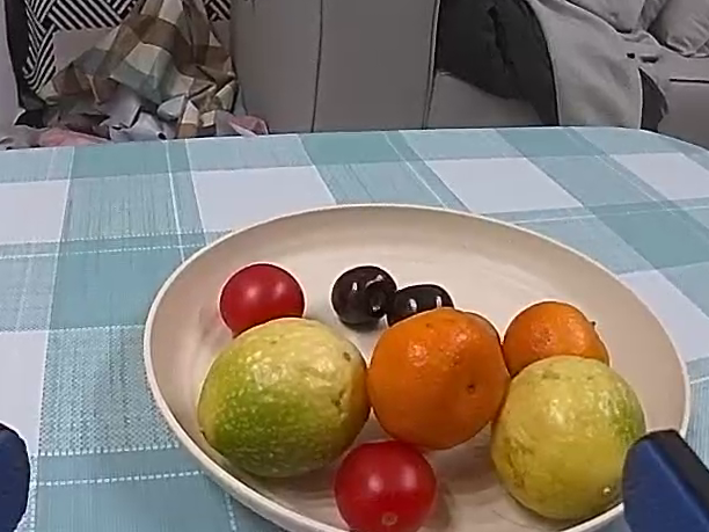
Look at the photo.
If the large orange seen at (436,366) and the smaller orange seen at (546,329) were accidentally swapped, on which side of the smaller orange seen at (546,329) would the large orange seen at (436,366) then be, right or left? right
Reading this image like a line of Arabic text, which would you reach first, the large orange seen at (436,366) or the smaller orange seen at (546,329)? the smaller orange
